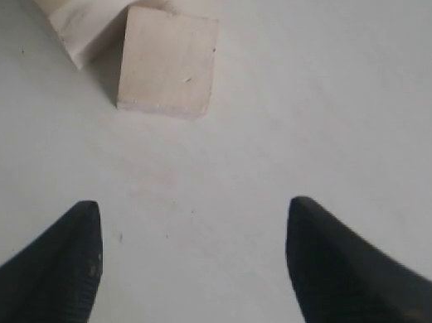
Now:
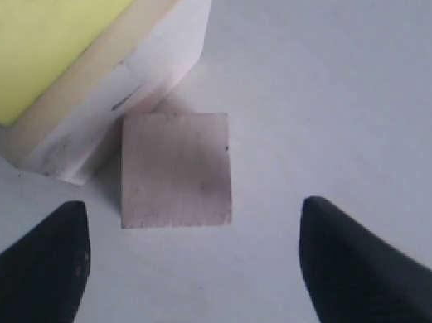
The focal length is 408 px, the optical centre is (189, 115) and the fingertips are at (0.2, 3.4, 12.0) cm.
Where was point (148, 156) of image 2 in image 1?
[147, 45]
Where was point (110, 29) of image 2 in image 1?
out of view
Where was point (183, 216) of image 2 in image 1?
[169, 100]
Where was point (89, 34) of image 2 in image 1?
out of view
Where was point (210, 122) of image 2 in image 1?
[203, 26]
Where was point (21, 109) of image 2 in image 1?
out of view
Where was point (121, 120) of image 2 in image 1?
[127, 10]
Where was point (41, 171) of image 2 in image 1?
[60, 34]
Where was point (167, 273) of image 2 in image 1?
[144, 153]
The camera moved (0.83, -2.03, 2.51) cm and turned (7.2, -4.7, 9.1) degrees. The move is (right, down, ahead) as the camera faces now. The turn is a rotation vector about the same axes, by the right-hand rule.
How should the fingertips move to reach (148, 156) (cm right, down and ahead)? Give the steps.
In image 1: (147, 45)
Lens distortion: small
With the camera's turn undone = (147, 45) rotated by (-7.2, 4.7, -9.1) degrees = (175, 102)
Shift in y = 102 - 156 = -54 px
Pixels from centre = 102 - 115 = -13 px
Depth = (focal length * move down - pixels from centre * move ahead) / shift = (408 * (-2.03) - (-13) * 2.51) / (-54) = (-828.24 - (-32.63)) / (-54) = -795.61 / (-54) = 14.7 cm
Right of the camera = (x - centre x) * depth / focal length = (148 - 189) * 14.7 / 408 = -1.5 cm
Down from the camera = (y - centre y) * depth / focal length = (156 - 115) * 14.7 / 408 = 1.5 cm
From the fingertips = (right, down, depth) - fingertips = (-1.5, 1.5, 14.7) - (0.2, 3.4, 12.0) = (-1.7, -1.9, 2.7) cm
Is that point where the fingertips would close? no
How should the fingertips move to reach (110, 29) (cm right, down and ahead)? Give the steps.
In image 1: out of view, so can't triangulate
Estimated depth ≈ 11.0 cm
Right of the camera = (x - centre x) * depth / focal length = (110 - 189) * 11.0 / 408 = -2.1 cm
Down from the camera = (y - centre y) * depth / focal length = (29 - 115) * 11.0 / 408 = -2.3 cm
From the fingertips = (right, down, depth) - fingertips = (-2.1, -2.3, 11.0) - (0.2, 3.4, 12.0) = (-2.3, -5.7, -1.0) cm
Is that point where the fingertips would close? no
